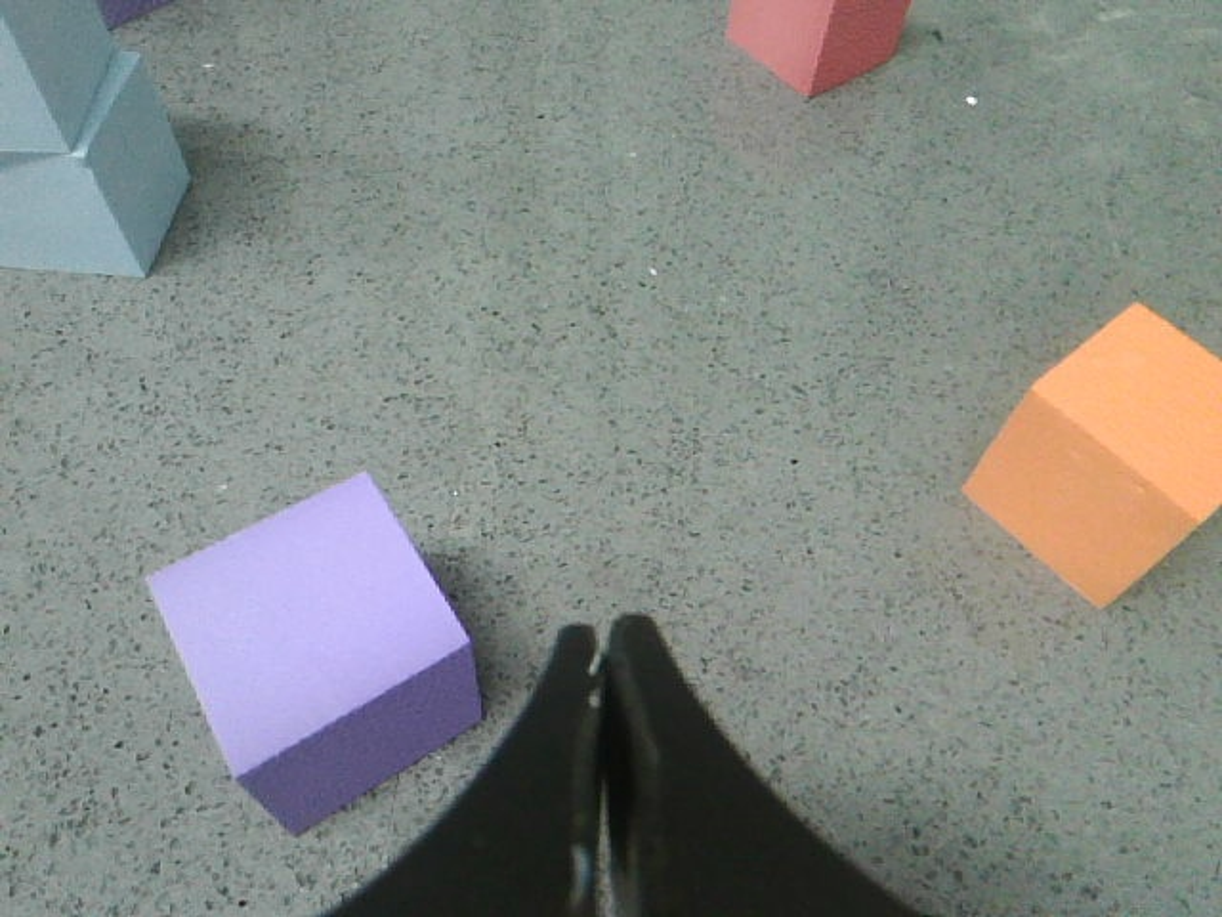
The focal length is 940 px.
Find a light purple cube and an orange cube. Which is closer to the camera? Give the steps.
Light purple cube: at (316, 648), depth ≈ 23.3 cm
Orange cube: at (1106, 457), depth ≈ 28.1 cm
Compare the depths: 23.3 < 28.1
Closer: light purple cube
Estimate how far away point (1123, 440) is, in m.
0.281
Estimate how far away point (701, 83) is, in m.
0.467
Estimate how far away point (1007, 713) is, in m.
0.294
